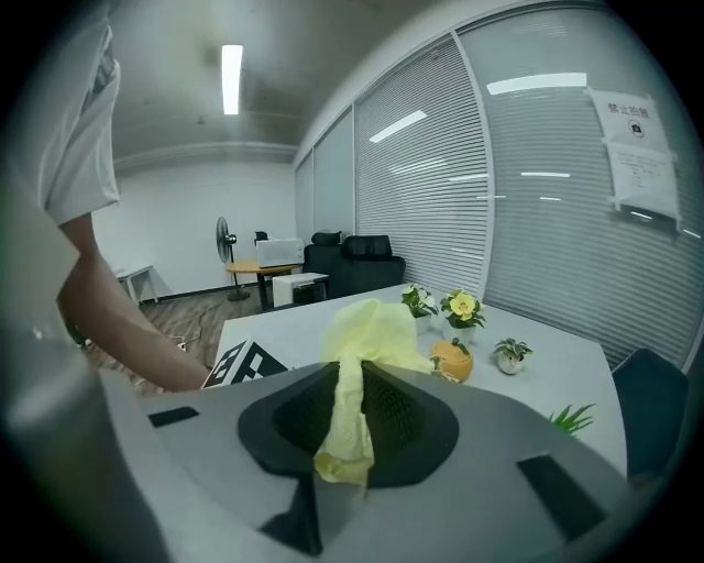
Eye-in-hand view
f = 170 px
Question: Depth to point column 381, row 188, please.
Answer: Around 115.9 centimetres.

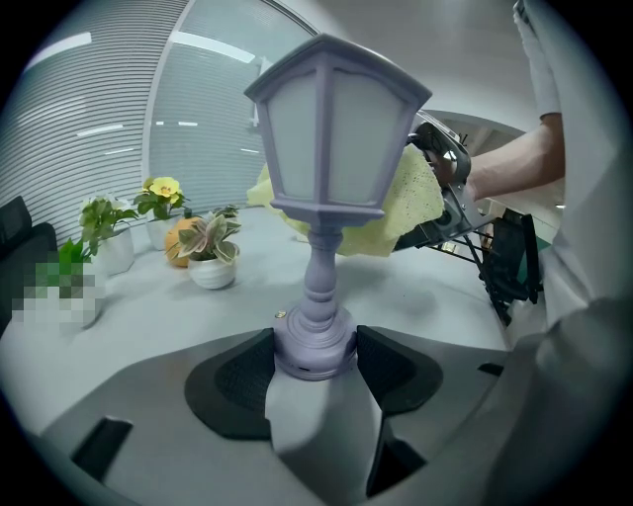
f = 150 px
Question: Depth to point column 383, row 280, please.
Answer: Around 21.9 centimetres.

